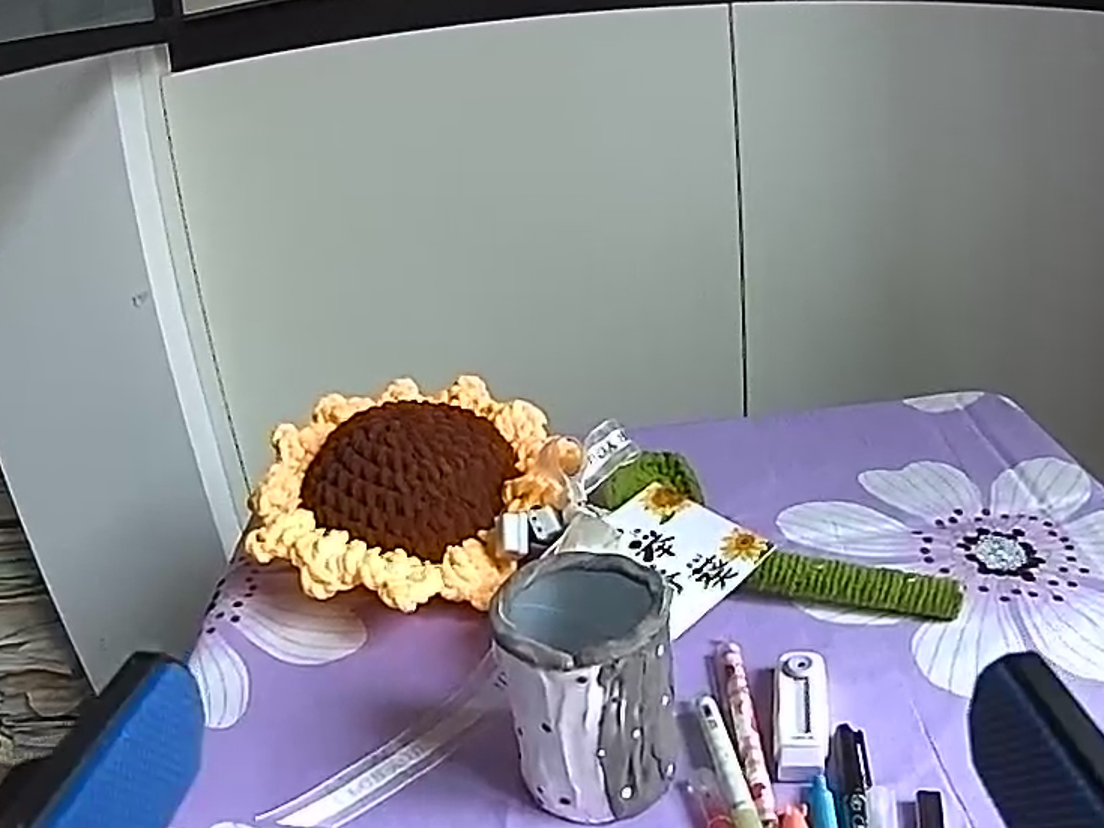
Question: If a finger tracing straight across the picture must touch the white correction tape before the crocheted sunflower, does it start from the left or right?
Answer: right

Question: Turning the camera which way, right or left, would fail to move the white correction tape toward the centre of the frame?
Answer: left

